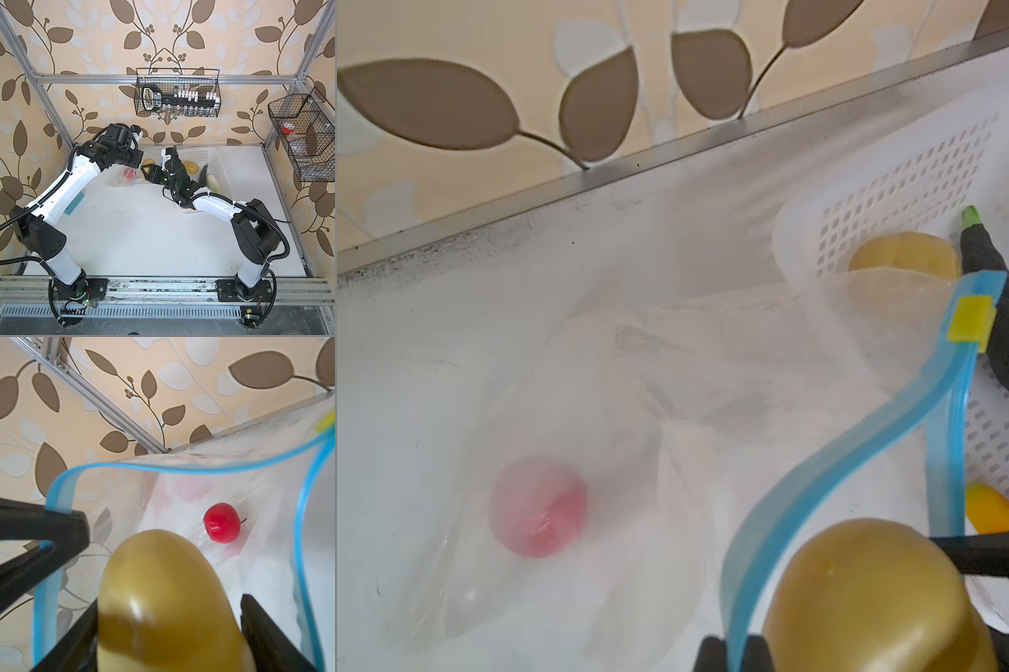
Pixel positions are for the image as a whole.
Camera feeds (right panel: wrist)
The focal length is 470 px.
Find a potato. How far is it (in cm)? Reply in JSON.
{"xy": [871, 626], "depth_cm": 10.9}
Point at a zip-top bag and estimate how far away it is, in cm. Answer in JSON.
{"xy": [616, 383], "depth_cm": 37.9}
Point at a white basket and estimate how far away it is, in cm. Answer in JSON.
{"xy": [906, 181], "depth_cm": 35.0}
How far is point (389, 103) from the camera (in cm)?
32.8
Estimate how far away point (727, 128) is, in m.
0.466
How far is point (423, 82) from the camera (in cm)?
32.7
